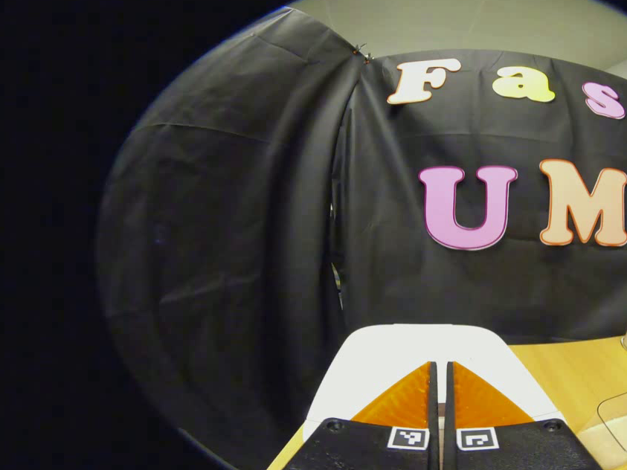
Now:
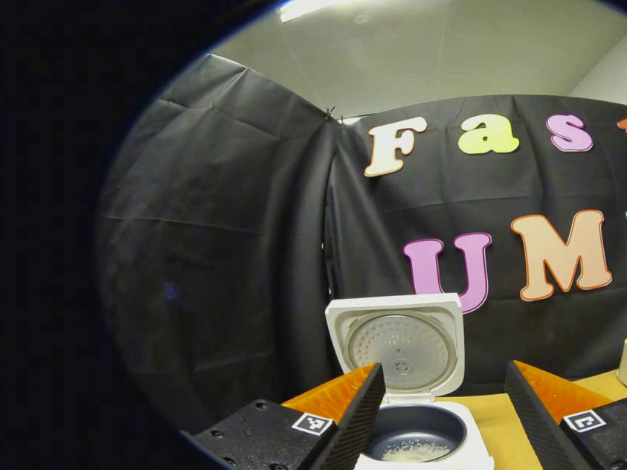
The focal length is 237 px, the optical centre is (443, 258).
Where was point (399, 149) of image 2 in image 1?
[428, 83]
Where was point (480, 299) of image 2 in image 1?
[497, 233]
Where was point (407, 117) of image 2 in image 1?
[441, 57]
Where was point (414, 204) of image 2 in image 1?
[438, 132]
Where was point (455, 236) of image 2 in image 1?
[479, 167]
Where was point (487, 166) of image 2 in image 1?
[520, 109]
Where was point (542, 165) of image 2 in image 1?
[575, 120]
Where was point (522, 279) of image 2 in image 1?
[543, 220]
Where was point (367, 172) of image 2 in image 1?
[391, 99]
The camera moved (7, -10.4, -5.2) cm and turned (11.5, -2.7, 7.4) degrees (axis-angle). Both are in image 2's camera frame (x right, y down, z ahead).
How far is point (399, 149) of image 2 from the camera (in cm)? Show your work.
Same point in image 1: (428, 83)
Lens distortion: too large to triangulate
Estimated depth ≈ 87.5 cm
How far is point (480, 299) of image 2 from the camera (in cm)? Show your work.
Same point in image 1: (497, 233)
Lens distortion: too large to triangulate
Estimated depth ≈ 73.4 cm
